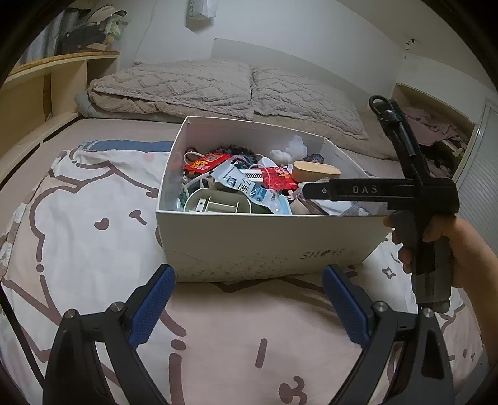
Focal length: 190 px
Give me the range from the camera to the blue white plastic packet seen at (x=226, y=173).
around 0.200 m
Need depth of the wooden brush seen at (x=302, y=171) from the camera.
around 0.288 m
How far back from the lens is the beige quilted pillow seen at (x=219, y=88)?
around 0.644 m
